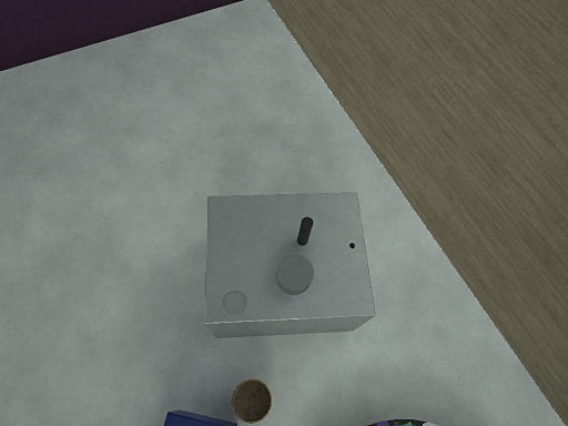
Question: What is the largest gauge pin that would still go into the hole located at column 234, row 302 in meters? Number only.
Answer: 0.017

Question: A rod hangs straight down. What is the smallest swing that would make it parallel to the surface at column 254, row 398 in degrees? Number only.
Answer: 90

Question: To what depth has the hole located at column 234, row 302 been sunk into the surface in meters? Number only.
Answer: 0.004

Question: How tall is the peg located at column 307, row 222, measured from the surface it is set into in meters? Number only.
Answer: 0.035

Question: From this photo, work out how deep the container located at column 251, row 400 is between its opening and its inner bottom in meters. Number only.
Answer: 0.017

